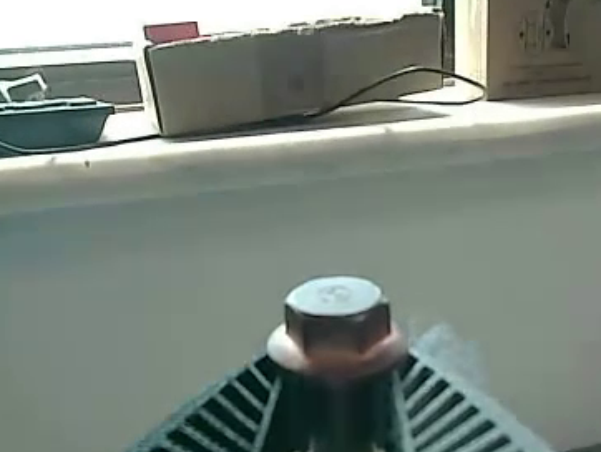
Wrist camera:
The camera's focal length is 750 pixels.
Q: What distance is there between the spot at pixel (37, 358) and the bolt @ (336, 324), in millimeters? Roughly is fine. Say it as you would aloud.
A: Three hundred ninety millimetres
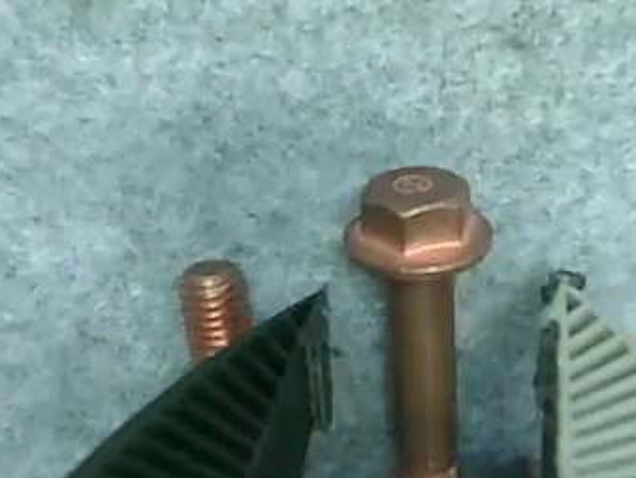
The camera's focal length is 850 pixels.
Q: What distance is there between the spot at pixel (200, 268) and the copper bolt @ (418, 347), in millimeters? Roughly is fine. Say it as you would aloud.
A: Thirty-four millimetres
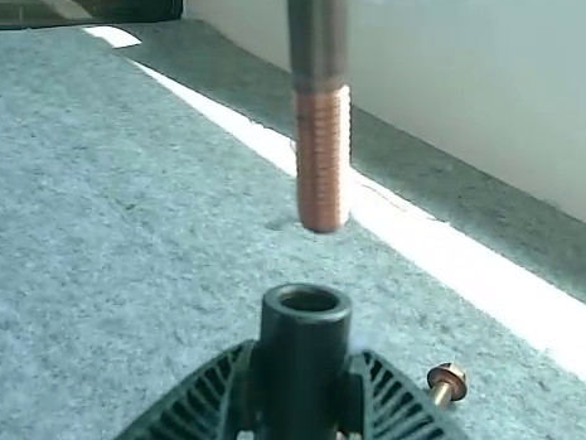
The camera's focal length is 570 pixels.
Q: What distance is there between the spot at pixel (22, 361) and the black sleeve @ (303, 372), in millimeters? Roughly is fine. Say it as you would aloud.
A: One hundred ninety-nine millimetres
